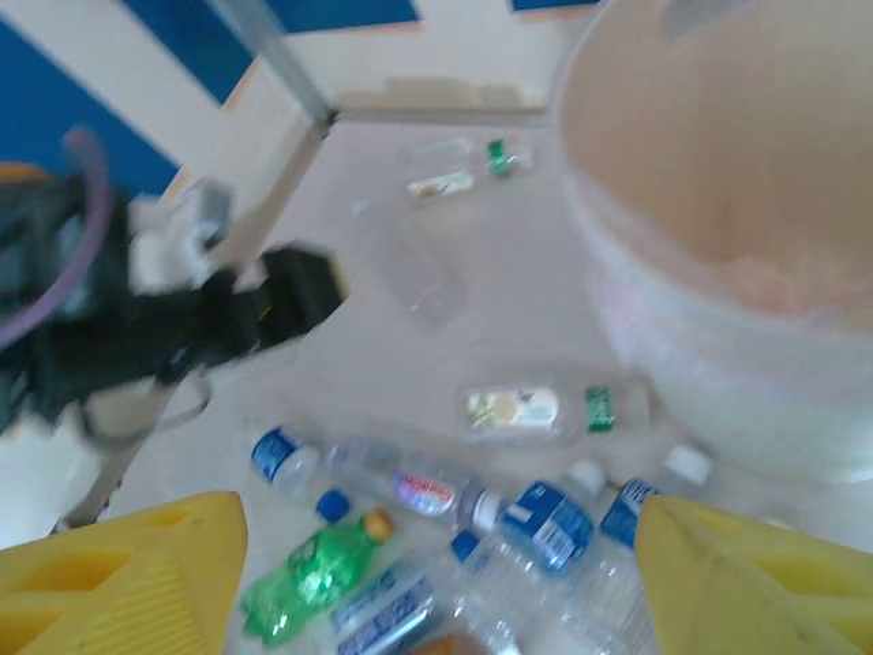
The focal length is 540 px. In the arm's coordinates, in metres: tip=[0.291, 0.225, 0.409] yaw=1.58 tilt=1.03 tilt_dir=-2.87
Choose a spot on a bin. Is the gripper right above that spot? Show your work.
Bin: at (709, 314)
Where the gripper would land: (630, 598)
Offset right in the picture ≈ 0.063 m
Offset up in the picture ≈ 0.081 m
Picture right, in the arm's axes = (cos(yaw), sin(yaw)) = (cos(1.58), sin(1.58)) = (-0.009, 1.000)
Picture up, in the arm's axes = (-sin(yaw), cos(yaw)) = (-1.000, -0.009)
Move = offset right × picture right + offset up × picture up = 0.063 × (-0.009, 1.000) + 0.081 × (-1.000, -0.009) = (-0.082, 0.062) m
Goal = tip + move = (0.291, 0.225) + (-0.082, 0.062) = (0.209, 0.287) m
Distance to move = √((-0.082)² + 0.062²) = 0.103 m
Lined up (within 0.02 m)? 0.103 ≥ 0.02, so no
